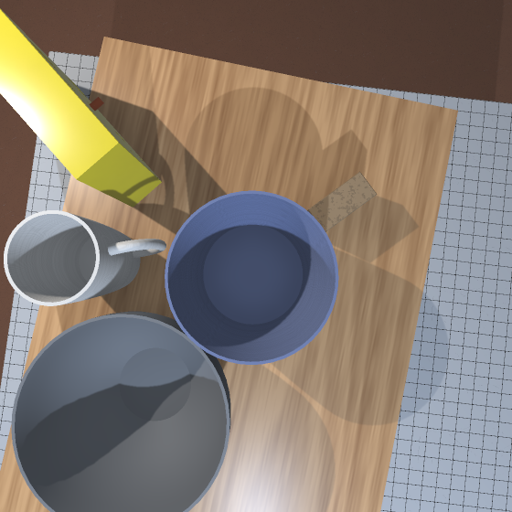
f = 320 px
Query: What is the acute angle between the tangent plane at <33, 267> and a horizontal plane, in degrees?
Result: 89
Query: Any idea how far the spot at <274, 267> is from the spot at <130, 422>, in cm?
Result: 23.4
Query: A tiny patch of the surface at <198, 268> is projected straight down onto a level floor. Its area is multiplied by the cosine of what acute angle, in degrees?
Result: 79
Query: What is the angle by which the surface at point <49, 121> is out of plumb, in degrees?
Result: 90
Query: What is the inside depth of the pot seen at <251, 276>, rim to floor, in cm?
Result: 10.7
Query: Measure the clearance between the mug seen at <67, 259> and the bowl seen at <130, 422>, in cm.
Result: 1.8
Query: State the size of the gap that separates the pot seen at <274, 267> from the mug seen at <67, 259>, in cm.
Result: 2.2
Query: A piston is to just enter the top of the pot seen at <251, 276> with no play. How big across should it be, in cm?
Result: 13.5
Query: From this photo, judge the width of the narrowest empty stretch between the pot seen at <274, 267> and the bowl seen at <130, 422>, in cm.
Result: 0.4
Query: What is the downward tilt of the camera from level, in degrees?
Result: 88
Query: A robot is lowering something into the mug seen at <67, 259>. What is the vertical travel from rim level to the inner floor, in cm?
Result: 9.7
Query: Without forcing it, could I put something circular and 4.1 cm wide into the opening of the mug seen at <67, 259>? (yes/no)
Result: yes
